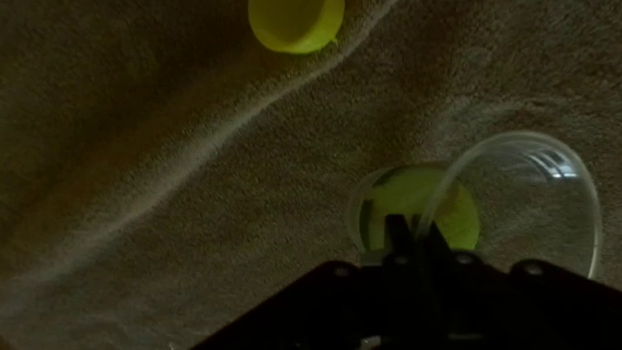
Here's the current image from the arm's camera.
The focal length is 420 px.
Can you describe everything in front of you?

My dark gripper reaches in from the bottom and is at a clear, round-rimmed cup, with a yellow-green round item partly behind the cup and gripper. Another yellow item, which looks like a small cup or cap, is cut off by the top edge of the view. Everything is over a brownish, fuzzy cloth with a fold in it.

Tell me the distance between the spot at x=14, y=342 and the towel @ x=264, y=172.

Best guess: 46.6 cm.

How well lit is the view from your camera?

It is quite dim, with much of the picture in shadow and the details soft.

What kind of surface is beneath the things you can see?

They are on a brownish, fuzzy fabric that looks like a towel or blanket, with a raised fold running across it.

